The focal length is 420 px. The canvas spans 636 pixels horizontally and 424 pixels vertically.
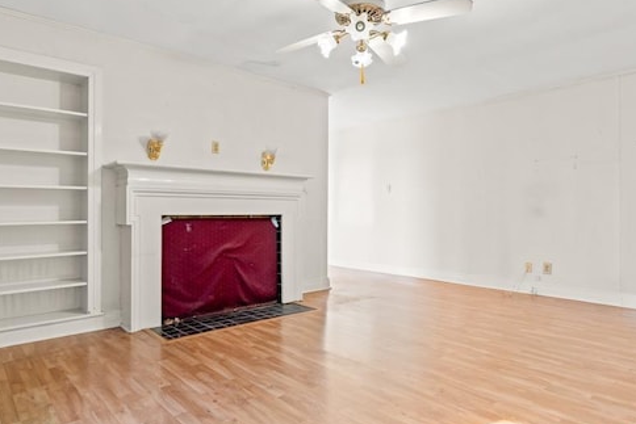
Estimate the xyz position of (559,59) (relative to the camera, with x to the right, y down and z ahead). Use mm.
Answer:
(2347, -1479, 4051)

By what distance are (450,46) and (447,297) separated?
2.68m

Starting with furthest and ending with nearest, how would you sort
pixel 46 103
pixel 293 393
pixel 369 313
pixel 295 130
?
pixel 295 130 → pixel 369 313 → pixel 46 103 → pixel 293 393

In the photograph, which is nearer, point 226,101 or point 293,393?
point 293,393

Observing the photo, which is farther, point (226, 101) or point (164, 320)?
point (226, 101)

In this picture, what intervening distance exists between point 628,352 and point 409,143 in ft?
13.9

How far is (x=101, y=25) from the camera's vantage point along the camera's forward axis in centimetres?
344

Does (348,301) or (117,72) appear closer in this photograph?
(117,72)

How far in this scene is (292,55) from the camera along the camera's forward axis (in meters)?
4.07

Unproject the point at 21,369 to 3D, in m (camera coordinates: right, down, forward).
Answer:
(-1.85, 0.99, 2.66)

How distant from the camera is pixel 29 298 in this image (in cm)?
335

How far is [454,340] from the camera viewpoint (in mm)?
3158

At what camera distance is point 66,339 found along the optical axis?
3.26 m

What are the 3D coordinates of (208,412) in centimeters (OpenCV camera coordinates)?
(-53, 98, 205)

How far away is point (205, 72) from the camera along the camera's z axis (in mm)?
4249

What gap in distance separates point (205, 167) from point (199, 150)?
0.18 m

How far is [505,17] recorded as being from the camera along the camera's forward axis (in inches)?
125

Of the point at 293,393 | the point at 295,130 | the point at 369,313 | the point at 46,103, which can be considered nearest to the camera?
the point at 293,393

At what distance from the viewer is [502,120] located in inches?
211

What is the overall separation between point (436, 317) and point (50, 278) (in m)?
3.32

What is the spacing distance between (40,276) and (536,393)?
361cm

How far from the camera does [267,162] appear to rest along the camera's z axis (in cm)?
468

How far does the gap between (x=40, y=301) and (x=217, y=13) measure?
2652 millimetres
